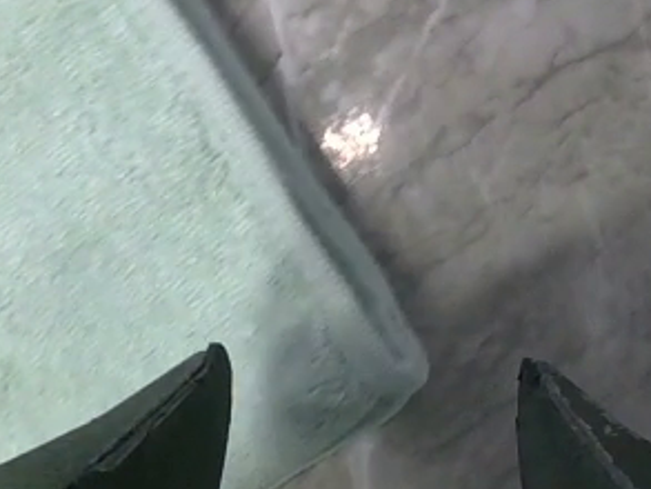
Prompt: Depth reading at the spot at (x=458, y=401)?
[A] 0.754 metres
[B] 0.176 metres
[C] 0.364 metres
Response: [B]

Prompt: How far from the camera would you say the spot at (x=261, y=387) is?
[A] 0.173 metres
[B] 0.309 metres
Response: [A]

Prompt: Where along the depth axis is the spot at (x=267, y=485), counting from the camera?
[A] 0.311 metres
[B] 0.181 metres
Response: [B]

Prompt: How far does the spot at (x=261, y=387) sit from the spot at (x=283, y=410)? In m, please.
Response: 0.006 metres

